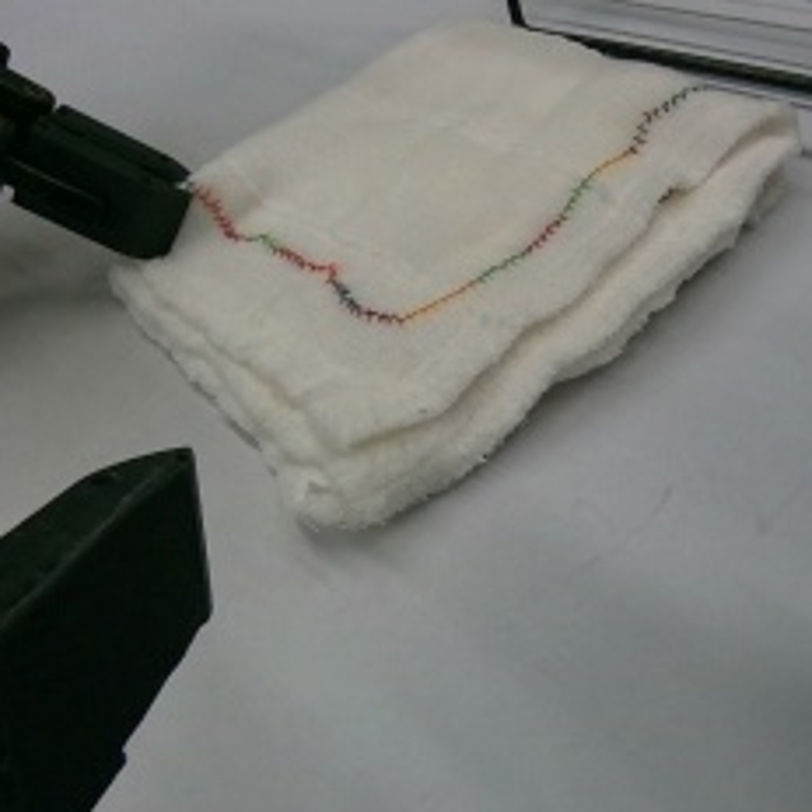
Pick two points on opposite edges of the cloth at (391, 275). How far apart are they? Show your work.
Actual size: about 14.3 cm
Opposite edges: (224, 408), (655, 67)
Size in the image = sqrt((655 - 224)^2 + (408 - 67)^2) = 550 px
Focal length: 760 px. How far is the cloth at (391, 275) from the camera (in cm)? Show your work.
Depth = focal length * actual size / size in the image = 760 * 14.3 / 550 = 19.8 cm
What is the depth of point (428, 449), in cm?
15.4
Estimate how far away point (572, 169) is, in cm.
18.9
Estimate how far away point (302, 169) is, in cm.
21.3
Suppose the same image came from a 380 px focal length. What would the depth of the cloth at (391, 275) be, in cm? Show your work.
Depth = focal length * actual size / size in the image = 380 * 14.3 / 550 = 9.9 cm
